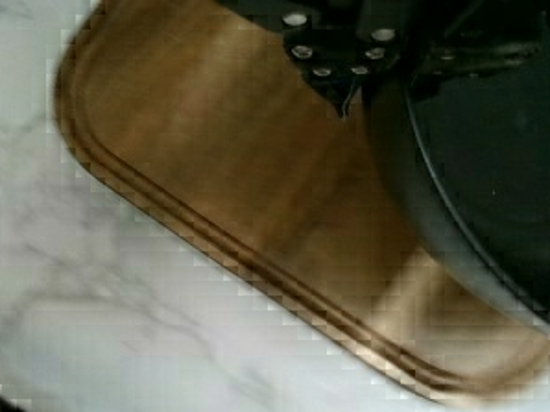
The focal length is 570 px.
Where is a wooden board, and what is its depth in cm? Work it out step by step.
Location: (198, 126)
Edge pixels: (80, 34), (549, 358)
Size in the image = sqrt((549 - 80)^2 + (358 - 34)^2) = 570 px
Actual size: about 30.4 cm
Depth = focal length * actual size / size in the image = 570 * 30.4 / 570 = 30.4 cm
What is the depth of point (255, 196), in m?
0.302
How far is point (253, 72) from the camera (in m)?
0.309
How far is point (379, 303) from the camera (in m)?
0.296
